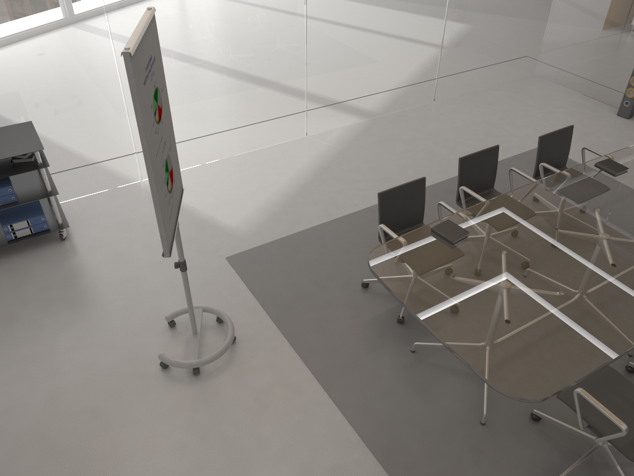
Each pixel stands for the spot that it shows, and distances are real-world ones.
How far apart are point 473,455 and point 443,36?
4980 millimetres

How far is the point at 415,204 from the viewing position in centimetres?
399

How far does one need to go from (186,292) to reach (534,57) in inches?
247

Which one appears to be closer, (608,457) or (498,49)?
(608,457)

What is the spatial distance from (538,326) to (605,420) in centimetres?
55

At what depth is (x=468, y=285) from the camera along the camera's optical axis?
314 centimetres

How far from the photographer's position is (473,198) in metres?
4.40

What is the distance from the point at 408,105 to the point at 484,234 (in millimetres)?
3604

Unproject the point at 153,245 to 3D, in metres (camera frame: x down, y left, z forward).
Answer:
(0.06, 1.36, 4.57)

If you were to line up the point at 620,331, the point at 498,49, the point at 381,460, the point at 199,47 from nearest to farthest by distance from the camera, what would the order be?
the point at 620,331
the point at 381,460
the point at 199,47
the point at 498,49

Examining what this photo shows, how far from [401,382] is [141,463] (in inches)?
63.2

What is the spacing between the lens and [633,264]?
10.8 ft

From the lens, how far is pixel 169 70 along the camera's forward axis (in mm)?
4950

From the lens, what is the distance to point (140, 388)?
3.43 m

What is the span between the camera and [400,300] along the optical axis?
3.05m

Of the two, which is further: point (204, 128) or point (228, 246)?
point (204, 128)

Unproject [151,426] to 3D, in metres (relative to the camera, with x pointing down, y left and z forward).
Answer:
(1.10, 0.97, 3.22)

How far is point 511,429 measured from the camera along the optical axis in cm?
322

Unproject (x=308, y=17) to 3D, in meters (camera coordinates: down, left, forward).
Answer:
(-2.17, 0.08, 5.41)

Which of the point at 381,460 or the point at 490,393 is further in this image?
the point at 490,393

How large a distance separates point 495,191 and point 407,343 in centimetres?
157

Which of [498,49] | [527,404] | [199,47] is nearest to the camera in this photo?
[527,404]

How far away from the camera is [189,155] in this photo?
217 inches
